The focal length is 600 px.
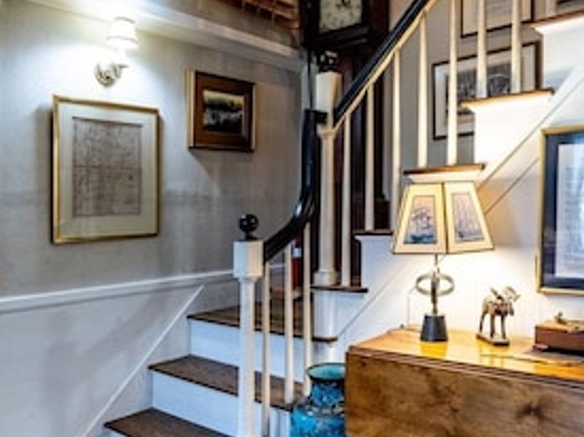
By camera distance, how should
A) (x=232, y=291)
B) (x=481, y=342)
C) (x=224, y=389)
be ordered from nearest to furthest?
(x=481, y=342) → (x=224, y=389) → (x=232, y=291)

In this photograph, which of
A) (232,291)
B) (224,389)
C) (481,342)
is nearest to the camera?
(481,342)

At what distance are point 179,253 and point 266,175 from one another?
31.3 inches

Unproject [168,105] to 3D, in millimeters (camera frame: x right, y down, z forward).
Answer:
(-636, -575, 3163)

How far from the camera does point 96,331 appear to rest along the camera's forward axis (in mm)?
2835

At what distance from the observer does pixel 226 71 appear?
3.45 metres

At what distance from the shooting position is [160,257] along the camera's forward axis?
312 centimetres

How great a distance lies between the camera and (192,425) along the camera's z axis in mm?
2804

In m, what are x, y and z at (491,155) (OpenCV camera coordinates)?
(0.72, -0.22, 2.18)

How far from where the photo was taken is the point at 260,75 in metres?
3.66

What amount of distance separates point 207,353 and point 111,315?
22.2 inches

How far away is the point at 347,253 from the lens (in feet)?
8.31

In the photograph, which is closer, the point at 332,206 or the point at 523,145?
the point at 523,145

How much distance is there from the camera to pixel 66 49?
2757 millimetres

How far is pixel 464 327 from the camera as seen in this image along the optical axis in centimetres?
223

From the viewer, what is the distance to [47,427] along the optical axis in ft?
8.68

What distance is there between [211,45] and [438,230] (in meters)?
1.91

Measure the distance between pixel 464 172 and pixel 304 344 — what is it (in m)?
0.95

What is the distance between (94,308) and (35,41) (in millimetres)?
1212

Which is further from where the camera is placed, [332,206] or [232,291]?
[232,291]

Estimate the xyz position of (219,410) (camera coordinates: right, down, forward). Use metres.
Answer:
(-0.33, 0.89, 2.71)

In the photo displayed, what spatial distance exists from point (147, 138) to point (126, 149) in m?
0.13

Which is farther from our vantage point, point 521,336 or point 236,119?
point 236,119
